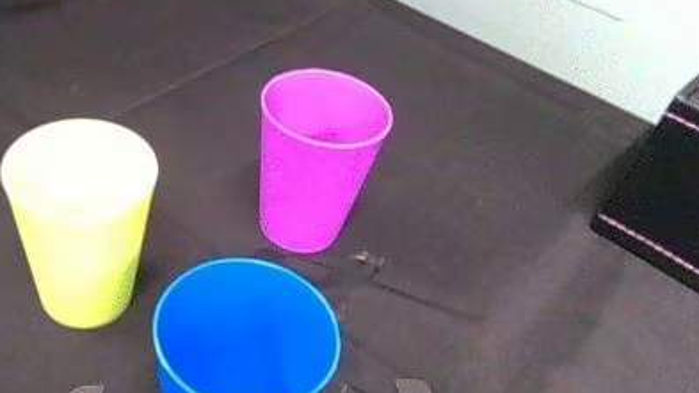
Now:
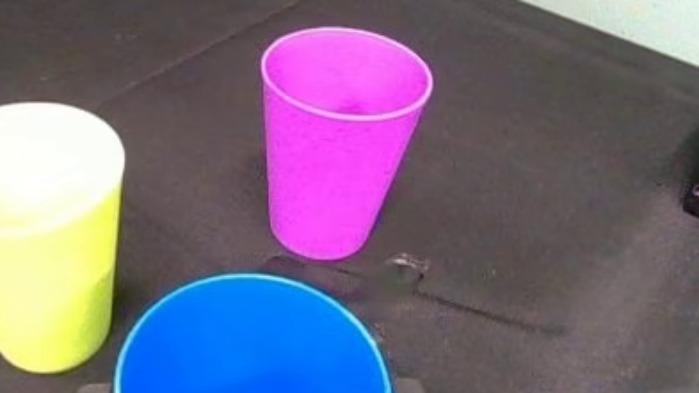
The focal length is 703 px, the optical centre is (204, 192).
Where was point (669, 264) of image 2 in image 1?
[573, 270]
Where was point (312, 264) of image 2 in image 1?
[291, 255]
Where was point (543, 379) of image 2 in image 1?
[463, 352]
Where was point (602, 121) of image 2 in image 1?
[535, 152]
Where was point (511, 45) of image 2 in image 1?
[468, 81]
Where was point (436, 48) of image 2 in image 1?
[404, 81]
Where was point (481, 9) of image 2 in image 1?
[446, 47]
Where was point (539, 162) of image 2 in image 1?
[480, 183]
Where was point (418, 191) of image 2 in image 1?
[380, 201]
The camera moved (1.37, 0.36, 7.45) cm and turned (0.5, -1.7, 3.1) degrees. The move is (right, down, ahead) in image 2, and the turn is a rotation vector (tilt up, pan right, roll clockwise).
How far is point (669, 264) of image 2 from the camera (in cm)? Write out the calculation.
Match in image 1: (573, 270)
Lens distortion: small
With the camera's turn undone = (573, 270) rotated by (-0.5, 1.7, -3.1) degrees = (604, 257)
Parallax in x = 604 - 669 = -65 px
Pixels from centre = 604 - 204 = 400 px
Depth = (focal length * move right - pixels from centre * move ahead) / parallax = (703 * 1.37 - 400 * 7.45) / (-65) = (963.11 - 2980) / (-65) = -2016.89 / (-65) = 31.0 cm
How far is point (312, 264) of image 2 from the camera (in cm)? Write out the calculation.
Match in image 1: (291, 255)
Lens distortion: small
With the camera's turn undone = (291, 255) rotated by (-0.5, 1.7, -3.1) degrees = (316, 256)
Parallax in y = 256 - 264 = -8 px, too small to triangulate
Estimated depth: about 29.9 cm
